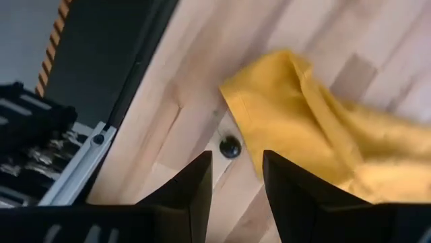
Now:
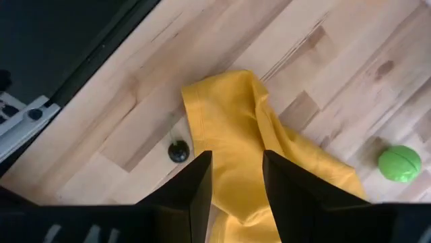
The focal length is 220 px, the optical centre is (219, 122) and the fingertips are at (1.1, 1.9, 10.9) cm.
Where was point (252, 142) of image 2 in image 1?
[304, 123]
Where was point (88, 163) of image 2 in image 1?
[150, 174]
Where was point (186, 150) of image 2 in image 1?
[237, 145]
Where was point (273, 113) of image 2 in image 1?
[322, 86]
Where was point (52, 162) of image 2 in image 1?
[123, 177]
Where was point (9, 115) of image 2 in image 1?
[81, 142]
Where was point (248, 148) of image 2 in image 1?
[301, 130]
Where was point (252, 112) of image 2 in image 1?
[299, 91]
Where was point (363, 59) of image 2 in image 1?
out of view
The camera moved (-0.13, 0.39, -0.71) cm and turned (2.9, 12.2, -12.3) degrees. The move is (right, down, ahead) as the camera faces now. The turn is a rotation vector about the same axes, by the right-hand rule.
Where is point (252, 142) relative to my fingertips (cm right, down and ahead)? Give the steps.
Match in image 1: (304, 123)
Lens distortion: small
Without the rotation = (304, 123) rotated by (-2.9, -12.2, 12.3) degrees = (251, 146)
Parallax in y = 146 - 142 = 4 px, too small to triangulate
Depth by eye ≈ 25.3 cm
Right of the camera = (x - centre x) * depth / focal length = (252 - 219) * 25.3 / 220 = 3.8 cm
Down from the camera = (y - centre y) * depth / focal length = (142 - 122) * 25.3 / 220 = 2.3 cm
From the fingertips = (right, down, depth) - fingertips = (3.8, 2.3, 25.3) - (1.1, 1.9, 10.9) = (2.7, 0.4, 14.4) cm
If I closed now, would that point be between the fingertips? no
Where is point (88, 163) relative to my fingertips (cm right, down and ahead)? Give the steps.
Match in image 1: (150, 174)
Lens distortion: small
Without the rotation = (150, 174) rotated by (-2.9, -12.2, 12.3) degrees = (81, 169)
Parallax in x = 81 - 88 = -7 px, too small to triangulate
Depth by eye ≈ 24.0 cm
Right of the camera ≈ -14.5 cm
Down from the camera ≈ 4.5 cm
From the fingertips = (right, down, depth) - fingertips = (-14.5, 4.5, 24.0) - (1.1, 1.9, 10.9) = (-15.6, 2.6, 13.1) cm
If I closed now, would that point be between the fingertips? no
